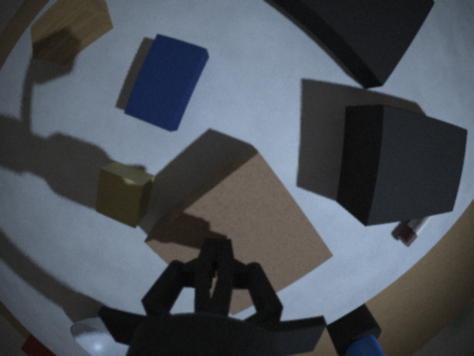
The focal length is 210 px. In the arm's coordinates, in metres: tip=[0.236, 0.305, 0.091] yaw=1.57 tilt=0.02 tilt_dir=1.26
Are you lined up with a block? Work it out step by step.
Block: at (123, 193)
Spot straight below the gripper: (218, 244)
Error right in the image ≈ -0.074 m
Error up in the image ≈ 0.034 m
Image right, in the arm's axes = (cos(yaw), sin(yaw)) = (cos(1.57), sin(1.57)) = (0.001, 1.000)
Image up, in the arm's axes = (-sin(yaw), cos(yaw)) = (-1.000, 0.001)
Move = error right * image right + error up * image up = -0.074 * (0.001, 1.000) + 0.034 * (-1.000, 0.001) = (-0.034, -0.074) m
New position = tip + move = (0.236, 0.305) + (-0.034, -0.074) = (0.202, 0.231) m
Length of the move = sqrt((-0.034)^2 + (-0.074)^2) = 0.081 m
Lined up (within 0.02 m)? 0.081 >= 0.02, so no
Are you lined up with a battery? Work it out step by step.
Battery: at (413, 230)
Spot straight below the gripper: (218, 244)
Error right in the image ≈ 0.221 m
Error up in the image ≈ -0.021 m, after correcting for the viewing angle (in raw pixels, the point is above the landing spot)
Image right, in the arm's axes = (cos(yaw), sin(yaw)) = (cos(1.57), sin(1.57)) = (0.001, 1.000)
Image up, in the arm's axes = (-sin(yaw), cos(yaw)) = (-1.000, 0.001)
Move = error right * image right + error up * image up = 0.221 * (0.001, 1.000) + (-0.021) * (-1.000, 0.001) = (0.021, 0.221) m
New position = tip + move = (0.236, 0.305) + (0.021, 0.221) = (0.257, 0.526) m
Length of the move = sqrt(0.021^2 + 0.221^2) = 0.222 m
Lined up (within 0.02 m)? 0.222 >= 0.02, so no
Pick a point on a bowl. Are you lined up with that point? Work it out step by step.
Bowl: at (96, 338)
Spot straight below the gripper: (218, 244)
Error right in the image ≈ -0.215 m
Error up in the image ≈ -0.230 m
Image right, in the arm's axes = (cos(yaw), sin(yaw)) = (cos(1.57), sin(1.57)) = (0.001, 1.000)
Image up, in the arm's axes = (-sin(yaw), cos(yaw)) = (-1.000, 0.001)
Move = error right * image right + error up * image up = -0.215 * (0.001, 1.000) + (-0.230) * (-1.000, 0.001) = (0.230, -0.215) m
New position = tip + move = (0.236, 0.305) + (0.230, -0.215) = (0.466, 0.090) m
Length of the move = sqrt(0.230^2 + (-0.215)^2) = 0.315 m
Lined up (within 0.02 m)? 0.315 >= 0.02, so no
